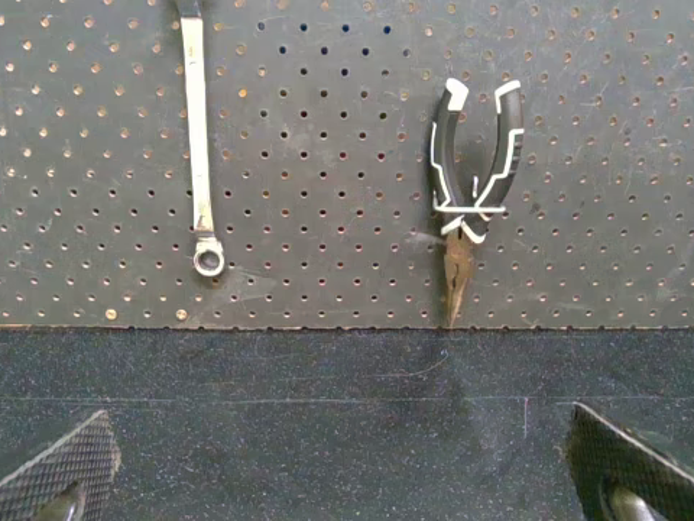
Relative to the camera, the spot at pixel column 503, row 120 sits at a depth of 11.4 inches.
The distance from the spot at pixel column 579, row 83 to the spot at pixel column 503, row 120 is 2.5 inches.
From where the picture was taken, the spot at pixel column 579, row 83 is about 12.1 inches away.
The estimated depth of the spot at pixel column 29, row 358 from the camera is 12.4 inches.
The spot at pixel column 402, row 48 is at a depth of 11.6 inches.
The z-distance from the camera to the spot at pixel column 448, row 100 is 11.6 inches.
